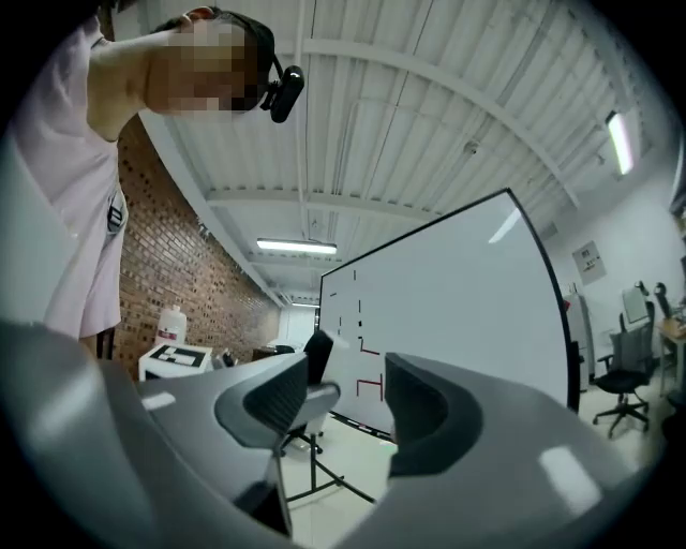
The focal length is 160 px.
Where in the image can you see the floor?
[344,473]

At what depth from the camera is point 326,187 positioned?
6.091 feet

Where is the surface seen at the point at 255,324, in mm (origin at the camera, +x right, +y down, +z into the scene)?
(-2210, 1256, 3646)

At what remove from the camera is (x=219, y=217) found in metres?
2.210

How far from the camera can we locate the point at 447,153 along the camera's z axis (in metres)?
1.337

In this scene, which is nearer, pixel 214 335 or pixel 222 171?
pixel 222 171

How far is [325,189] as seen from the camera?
6.195 feet

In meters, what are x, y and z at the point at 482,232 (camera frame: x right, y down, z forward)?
(0.522, -0.158, 0.490)

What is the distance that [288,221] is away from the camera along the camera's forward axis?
242.9cm

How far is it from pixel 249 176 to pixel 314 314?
3.478m

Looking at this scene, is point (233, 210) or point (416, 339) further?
point (233, 210)

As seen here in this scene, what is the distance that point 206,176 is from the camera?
5.020 feet

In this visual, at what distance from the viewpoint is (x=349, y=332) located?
0.851m

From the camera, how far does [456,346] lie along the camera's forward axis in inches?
18.04

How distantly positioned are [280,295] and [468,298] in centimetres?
426.0

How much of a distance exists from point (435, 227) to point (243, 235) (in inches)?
123.25

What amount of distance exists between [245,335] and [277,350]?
6.368 ft

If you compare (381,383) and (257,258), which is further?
(257,258)
